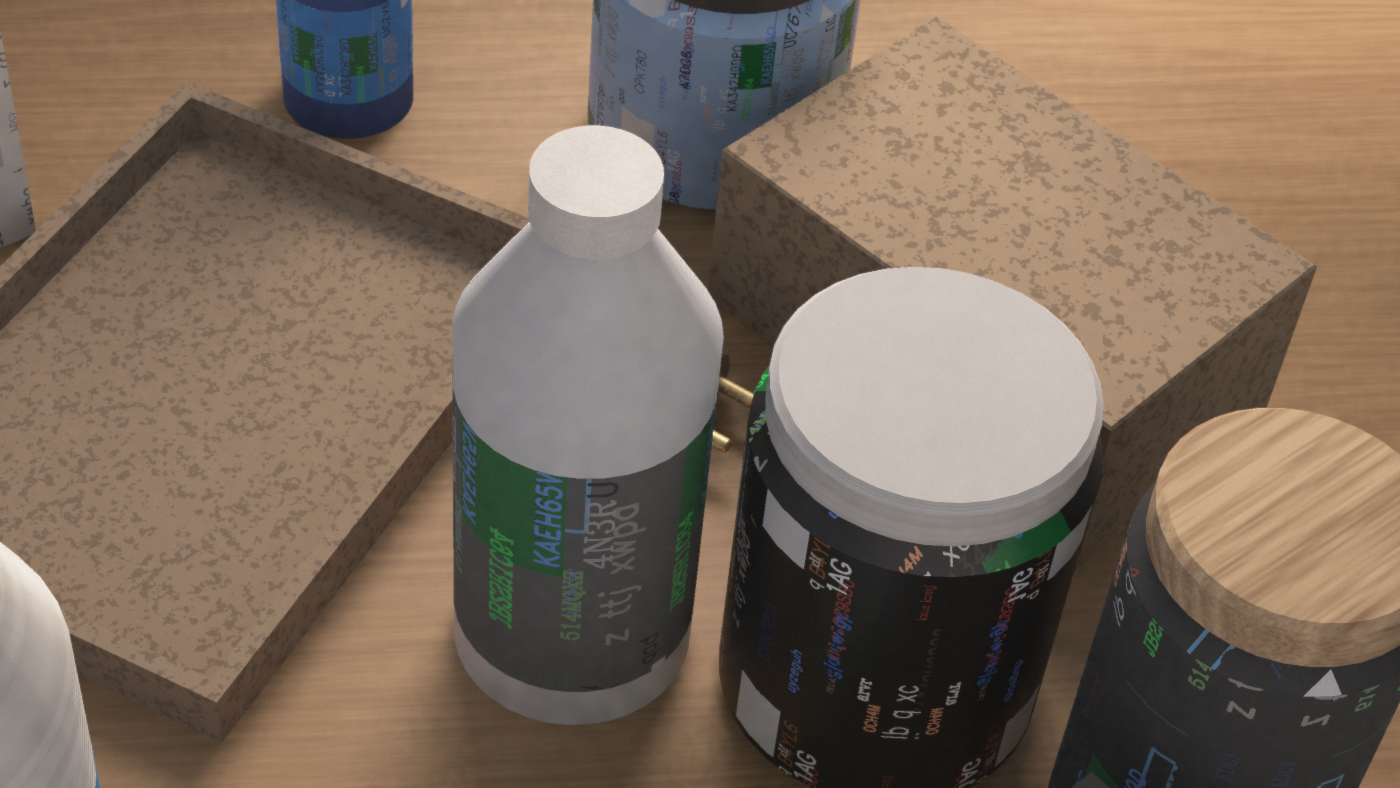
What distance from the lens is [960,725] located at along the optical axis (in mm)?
615

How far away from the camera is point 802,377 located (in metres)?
0.577

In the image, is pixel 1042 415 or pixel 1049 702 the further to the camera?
pixel 1049 702

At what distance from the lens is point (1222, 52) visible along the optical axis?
0.861 meters

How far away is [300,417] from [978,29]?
0.952 ft

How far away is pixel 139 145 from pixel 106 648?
19.2 cm

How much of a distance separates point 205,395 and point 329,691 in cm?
11.0

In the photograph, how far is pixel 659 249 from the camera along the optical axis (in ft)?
1.857

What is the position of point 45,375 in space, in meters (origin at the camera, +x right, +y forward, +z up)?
(-0.190, 0.719, 0.005)

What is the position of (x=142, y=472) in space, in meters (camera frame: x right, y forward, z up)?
(-0.157, 0.697, -0.022)

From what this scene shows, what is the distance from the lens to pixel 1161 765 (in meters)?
0.570

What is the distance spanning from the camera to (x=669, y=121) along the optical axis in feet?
2.489

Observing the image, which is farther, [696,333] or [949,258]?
[949,258]

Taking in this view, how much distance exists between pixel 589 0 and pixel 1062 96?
16.6 centimetres

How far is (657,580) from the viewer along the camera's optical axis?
2.030 feet

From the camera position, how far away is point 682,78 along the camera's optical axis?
744 mm

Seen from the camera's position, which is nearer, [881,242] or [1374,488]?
[1374,488]

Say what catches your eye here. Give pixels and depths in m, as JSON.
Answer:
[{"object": "box", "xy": [1023, 222], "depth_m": 0.704}, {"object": "bottle", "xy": [581, 441], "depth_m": 0.569}]
